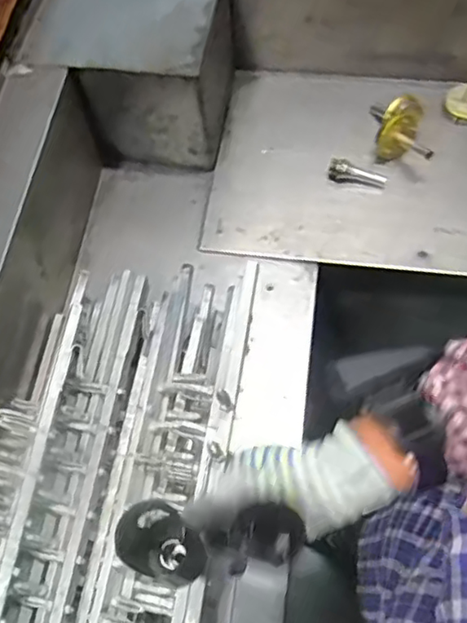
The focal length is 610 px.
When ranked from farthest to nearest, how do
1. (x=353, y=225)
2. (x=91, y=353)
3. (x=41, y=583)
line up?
(x=353, y=225) → (x=91, y=353) → (x=41, y=583)

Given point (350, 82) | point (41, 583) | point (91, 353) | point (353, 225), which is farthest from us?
point (350, 82)

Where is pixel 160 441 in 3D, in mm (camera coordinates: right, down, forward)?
(-85, 149, 670)

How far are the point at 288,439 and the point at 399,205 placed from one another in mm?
374

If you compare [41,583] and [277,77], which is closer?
[41,583]

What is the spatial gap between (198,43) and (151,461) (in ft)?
1.713

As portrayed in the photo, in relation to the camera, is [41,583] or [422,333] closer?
[41,583]

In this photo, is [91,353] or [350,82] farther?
[350,82]

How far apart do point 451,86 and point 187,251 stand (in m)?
0.483

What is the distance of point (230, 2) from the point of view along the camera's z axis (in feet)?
2.964

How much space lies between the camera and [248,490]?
0.394m

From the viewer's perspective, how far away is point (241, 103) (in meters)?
0.995

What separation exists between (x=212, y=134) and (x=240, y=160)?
0.193 feet

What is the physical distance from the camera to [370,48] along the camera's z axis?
96.3 centimetres

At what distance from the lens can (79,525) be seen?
0.604 meters

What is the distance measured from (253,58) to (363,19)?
16.8 cm

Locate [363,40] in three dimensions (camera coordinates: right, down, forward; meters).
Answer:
(0.186, -0.393, 0.950)

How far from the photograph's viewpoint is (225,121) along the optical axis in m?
0.983

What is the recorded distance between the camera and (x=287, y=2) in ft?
3.002

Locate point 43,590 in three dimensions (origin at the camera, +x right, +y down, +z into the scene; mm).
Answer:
(-192, 281, 574)

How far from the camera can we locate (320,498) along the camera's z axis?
0.398 meters

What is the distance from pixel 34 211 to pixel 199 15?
329 millimetres

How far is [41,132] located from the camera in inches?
30.68
